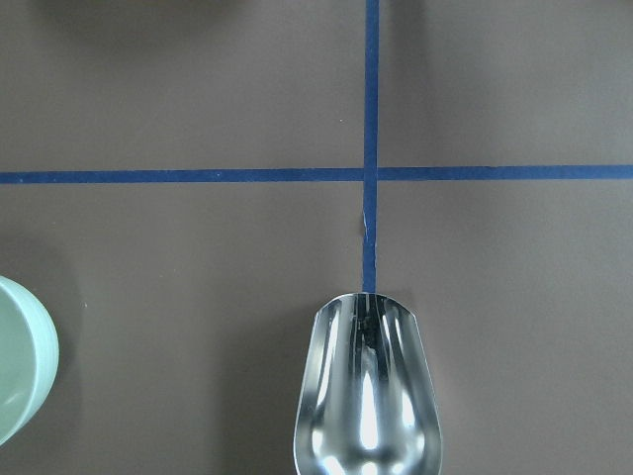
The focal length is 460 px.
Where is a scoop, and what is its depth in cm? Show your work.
Pixel: (368, 421)
Opposite edges: (303, 383), (431, 383)
Size in pixels = 431 - 303 = 128 px
Actual size: about 9.0 cm
Depth = focal length * actual size / size in pixels = 460 * 9.0 / 128 = 32.3 cm
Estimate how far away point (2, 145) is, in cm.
38.4
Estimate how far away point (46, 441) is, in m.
0.368
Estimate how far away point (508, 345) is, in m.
0.331
